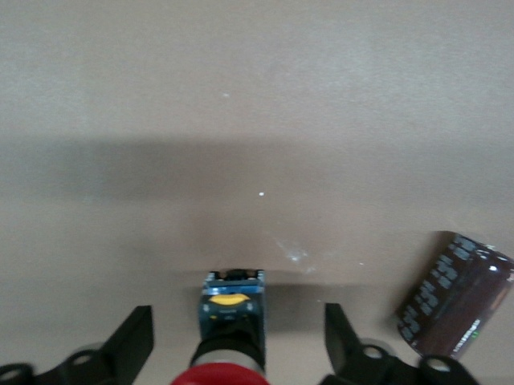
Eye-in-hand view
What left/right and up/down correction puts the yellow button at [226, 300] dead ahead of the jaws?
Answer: left by 0.4 centimeters / up by 2.1 centimeters
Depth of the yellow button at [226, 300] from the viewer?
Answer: about 13.1 centimeters
